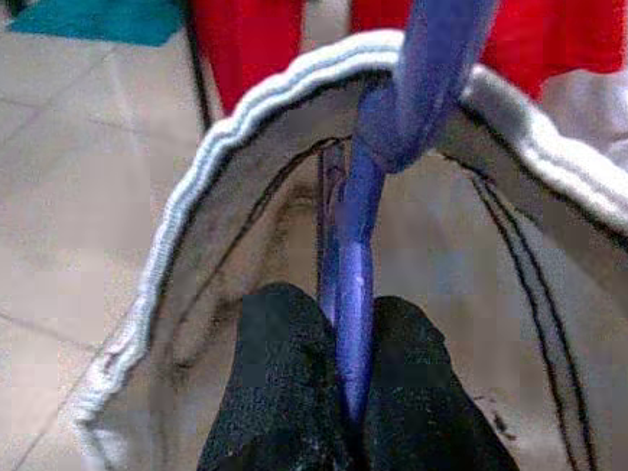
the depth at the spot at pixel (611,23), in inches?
Approximately 21.8in
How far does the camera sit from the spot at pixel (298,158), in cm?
Approximately 10.3cm
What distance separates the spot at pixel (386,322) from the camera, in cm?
Approximately 8.0cm
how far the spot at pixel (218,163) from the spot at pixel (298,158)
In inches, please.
Approximately 0.5in
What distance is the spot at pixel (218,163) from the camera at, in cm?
Approximately 9.9cm
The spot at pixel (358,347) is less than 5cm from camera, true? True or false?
False
